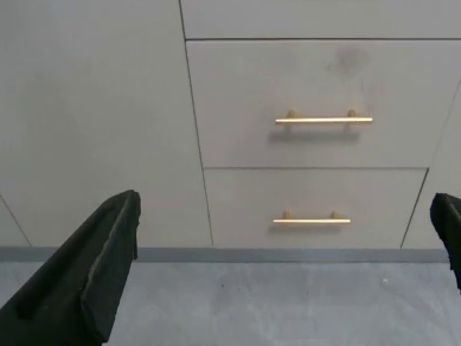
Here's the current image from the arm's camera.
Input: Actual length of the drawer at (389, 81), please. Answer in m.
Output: approximately 0.408 m
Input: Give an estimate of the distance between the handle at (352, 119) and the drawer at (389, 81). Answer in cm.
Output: approximately 7.8 cm
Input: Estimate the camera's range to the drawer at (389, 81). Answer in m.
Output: approximately 0.594 m
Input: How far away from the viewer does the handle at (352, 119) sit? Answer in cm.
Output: approximately 63.1 cm
